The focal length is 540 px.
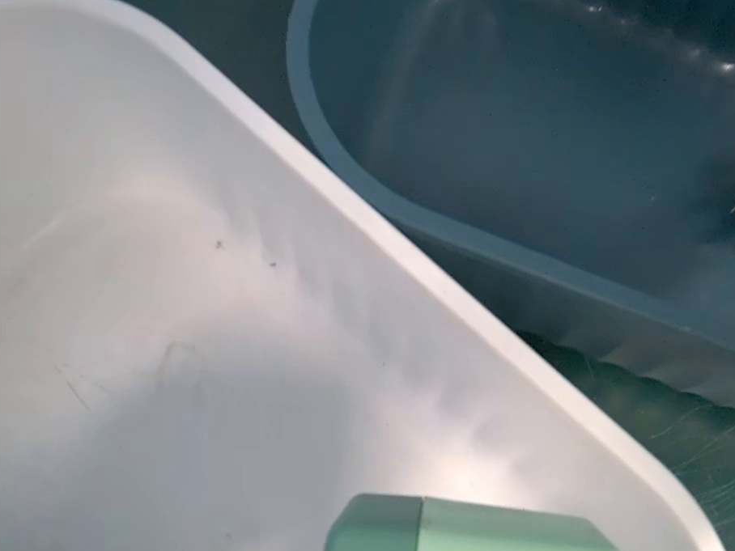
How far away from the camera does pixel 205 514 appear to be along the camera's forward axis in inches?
6.47

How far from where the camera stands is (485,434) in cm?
14.4

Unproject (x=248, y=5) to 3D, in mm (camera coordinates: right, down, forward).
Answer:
(-41, -92, 231)

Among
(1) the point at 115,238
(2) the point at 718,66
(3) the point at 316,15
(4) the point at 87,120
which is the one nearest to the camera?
(3) the point at 316,15

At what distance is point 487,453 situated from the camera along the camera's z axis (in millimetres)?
152

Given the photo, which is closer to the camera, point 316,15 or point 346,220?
point 346,220

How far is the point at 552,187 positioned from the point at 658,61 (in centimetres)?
7.5

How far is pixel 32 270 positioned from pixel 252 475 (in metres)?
0.091

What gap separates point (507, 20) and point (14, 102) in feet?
0.547

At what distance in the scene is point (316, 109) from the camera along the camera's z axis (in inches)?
5.34

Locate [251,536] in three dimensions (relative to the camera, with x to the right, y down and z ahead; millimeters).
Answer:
(-34, 74, 161)

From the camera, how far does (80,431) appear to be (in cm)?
17.4

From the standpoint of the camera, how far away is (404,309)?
0.133m

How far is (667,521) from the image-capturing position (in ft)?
0.334

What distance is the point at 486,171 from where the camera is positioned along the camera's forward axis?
0.663 ft

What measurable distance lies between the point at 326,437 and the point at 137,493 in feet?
0.185

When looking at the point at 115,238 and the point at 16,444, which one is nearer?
the point at 16,444

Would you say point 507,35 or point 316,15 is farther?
point 507,35

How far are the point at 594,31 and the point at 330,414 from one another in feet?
0.584

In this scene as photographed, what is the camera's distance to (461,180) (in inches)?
7.90

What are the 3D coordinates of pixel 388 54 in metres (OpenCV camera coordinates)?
(0.010, -0.073, 0.211)

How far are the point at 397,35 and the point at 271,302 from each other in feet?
0.336

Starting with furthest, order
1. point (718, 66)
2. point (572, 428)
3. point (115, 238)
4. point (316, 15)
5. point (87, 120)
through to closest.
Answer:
point (718, 66) > point (115, 238) > point (87, 120) > point (316, 15) > point (572, 428)
